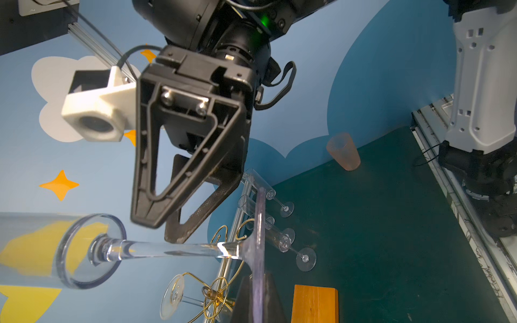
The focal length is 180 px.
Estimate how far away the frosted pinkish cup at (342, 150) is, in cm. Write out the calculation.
Real span ≈ 13.1 cm
Opposite edges: (334, 135), (353, 170)
Span in pixels = √((353 - 334)² + (170 - 135)²) = 40 px
Distance from the camera = focal length · real span / span in pixels = 180 · 13.1 / 40 = 59.0 cm
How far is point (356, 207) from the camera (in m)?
0.549
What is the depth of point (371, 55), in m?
0.513
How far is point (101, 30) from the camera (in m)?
0.597
